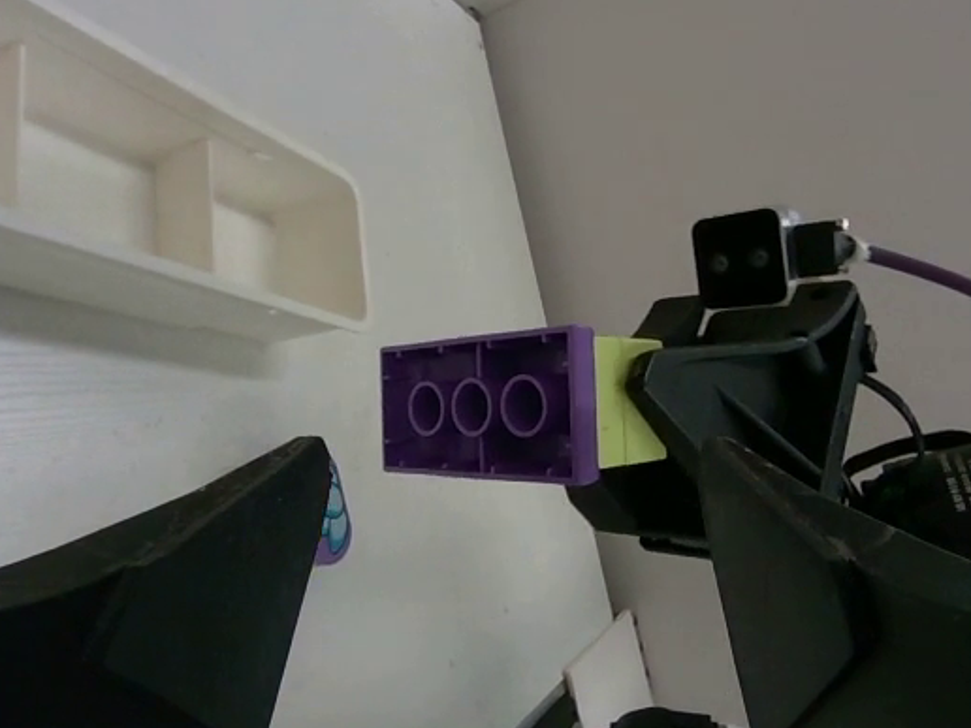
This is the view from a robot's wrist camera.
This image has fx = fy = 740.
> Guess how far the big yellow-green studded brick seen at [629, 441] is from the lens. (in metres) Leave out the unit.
0.189
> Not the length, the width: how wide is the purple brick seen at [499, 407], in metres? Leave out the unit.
0.032
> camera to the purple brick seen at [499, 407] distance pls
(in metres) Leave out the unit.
0.164
